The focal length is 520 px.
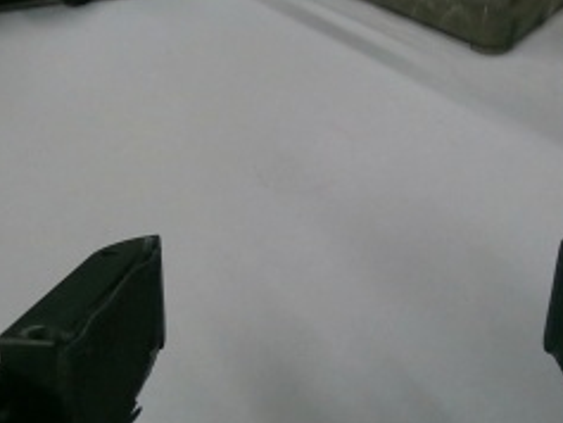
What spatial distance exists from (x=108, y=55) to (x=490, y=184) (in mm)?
203

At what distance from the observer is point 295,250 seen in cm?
16.9

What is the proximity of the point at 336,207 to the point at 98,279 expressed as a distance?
0.108 meters

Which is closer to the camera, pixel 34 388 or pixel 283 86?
pixel 34 388

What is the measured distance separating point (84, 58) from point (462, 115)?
19.4cm

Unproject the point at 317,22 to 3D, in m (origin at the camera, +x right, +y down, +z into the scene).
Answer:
(0.018, -0.093, 0.257)

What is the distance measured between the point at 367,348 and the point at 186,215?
0.083 m

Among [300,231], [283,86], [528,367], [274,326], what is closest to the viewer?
[528,367]

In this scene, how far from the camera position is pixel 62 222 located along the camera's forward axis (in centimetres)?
19.9

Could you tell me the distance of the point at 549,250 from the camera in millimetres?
150

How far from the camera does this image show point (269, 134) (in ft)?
0.685

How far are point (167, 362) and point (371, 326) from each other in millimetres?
61

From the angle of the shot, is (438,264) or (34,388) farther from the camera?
(438,264)

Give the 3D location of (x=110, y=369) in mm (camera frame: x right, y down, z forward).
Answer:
(-25, 23, 75)

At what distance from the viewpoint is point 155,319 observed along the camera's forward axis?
0.091 meters

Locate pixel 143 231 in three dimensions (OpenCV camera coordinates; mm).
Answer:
(-49, 7, 188)

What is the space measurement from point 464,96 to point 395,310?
9.9 cm

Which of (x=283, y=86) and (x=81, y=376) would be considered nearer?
(x=81, y=376)

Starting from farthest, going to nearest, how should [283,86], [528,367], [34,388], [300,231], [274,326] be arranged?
[283,86]
[300,231]
[274,326]
[528,367]
[34,388]

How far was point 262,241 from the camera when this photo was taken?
0.174m

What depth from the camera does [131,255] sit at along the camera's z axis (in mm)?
88

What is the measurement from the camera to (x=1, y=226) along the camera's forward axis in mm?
204

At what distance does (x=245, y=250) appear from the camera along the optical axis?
173mm
